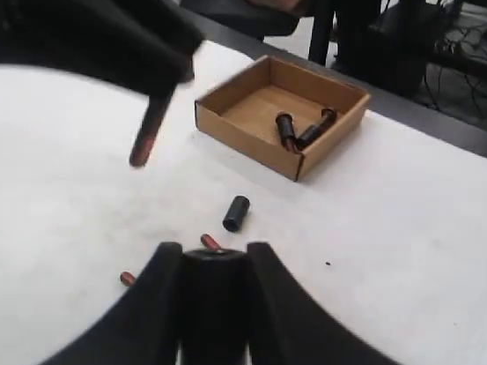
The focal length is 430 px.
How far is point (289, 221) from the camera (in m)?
0.424
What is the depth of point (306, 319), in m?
0.078
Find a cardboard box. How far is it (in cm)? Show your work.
Location: (236, 114)
Edge pixels: (227, 81), (339, 141)
Span in pixels = sqrt((339 - 227)**2 + (141 - 81)**2) = 127 px
True span ~ 16.0 cm
Depth = focal length * true span / span in pixels = 430 * 16.0 / 127 = 54.2 cm
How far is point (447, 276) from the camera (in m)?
0.377
